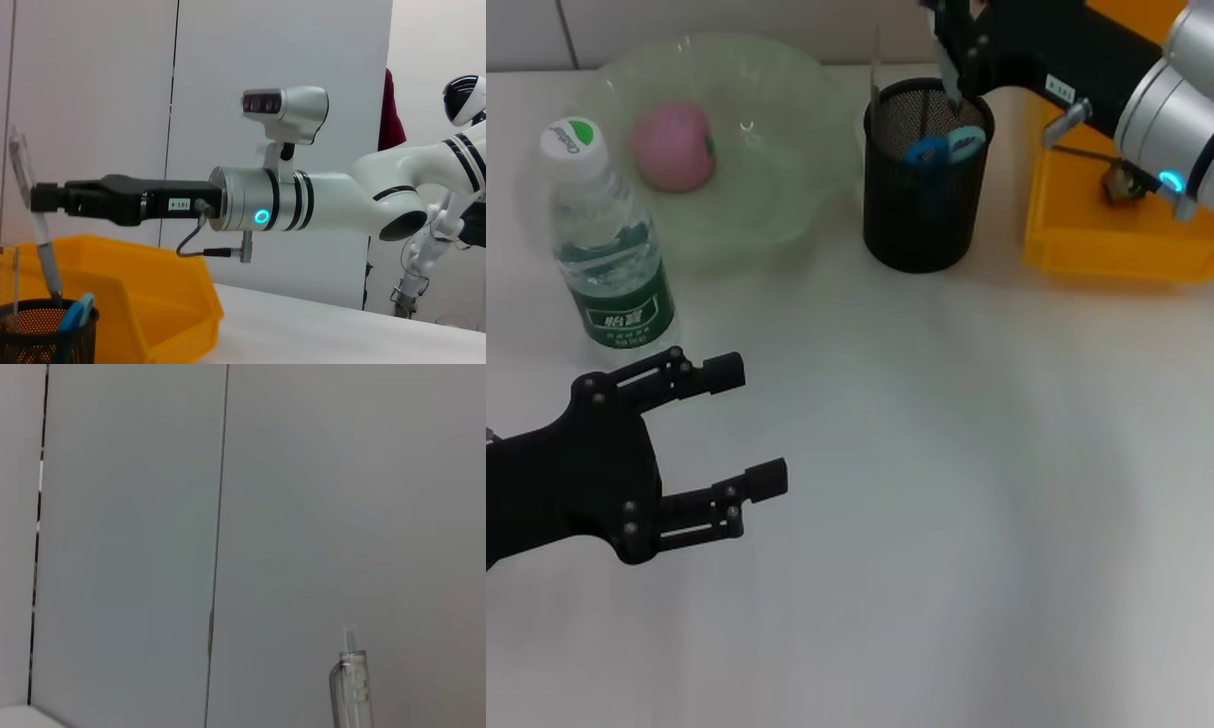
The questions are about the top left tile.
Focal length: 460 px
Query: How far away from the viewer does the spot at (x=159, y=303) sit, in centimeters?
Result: ~54.3cm.
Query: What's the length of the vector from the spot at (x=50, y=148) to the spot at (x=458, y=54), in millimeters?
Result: ~2271mm.
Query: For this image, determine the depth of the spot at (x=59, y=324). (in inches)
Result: ~15.1in.
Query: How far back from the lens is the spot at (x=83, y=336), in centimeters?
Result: ~33.3cm.
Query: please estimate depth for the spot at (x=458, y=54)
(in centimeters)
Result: ~233.0cm.
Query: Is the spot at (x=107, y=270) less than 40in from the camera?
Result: Yes.
